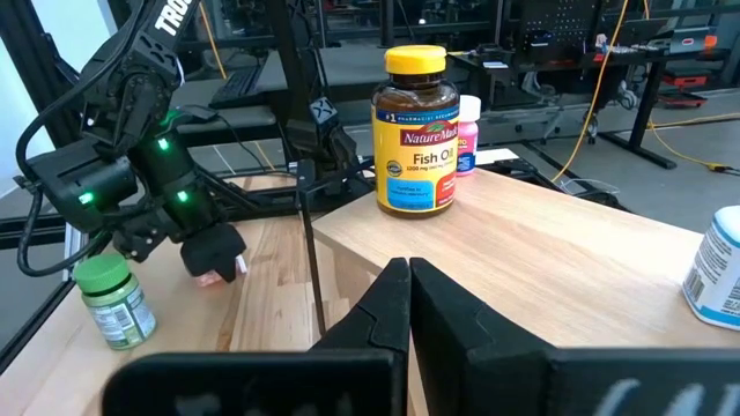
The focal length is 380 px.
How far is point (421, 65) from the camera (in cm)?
27.6
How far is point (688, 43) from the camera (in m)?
2.33
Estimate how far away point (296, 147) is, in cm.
60.0
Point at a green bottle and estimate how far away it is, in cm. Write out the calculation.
Pixel: (113, 303)
Edges: (91, 256), (139, 343)
Apparent span = sqrt((139 - 91)^2 + (343 - 256)^2) = 99 px
Real span: about 10.5 cm
Depth = focal length * real span / apparent span = 380 * 10.5 / 99 = 40.3 cm
